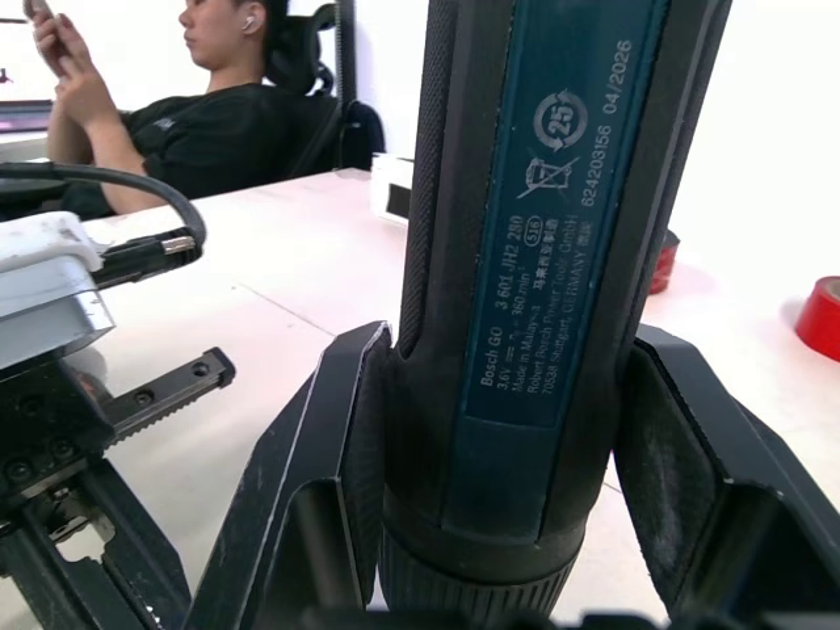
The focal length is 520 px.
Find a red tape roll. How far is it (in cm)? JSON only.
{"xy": [818, 327], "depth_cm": 43.4}
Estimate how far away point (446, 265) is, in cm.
6.8
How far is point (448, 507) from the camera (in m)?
0.080
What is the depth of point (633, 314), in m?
0.070
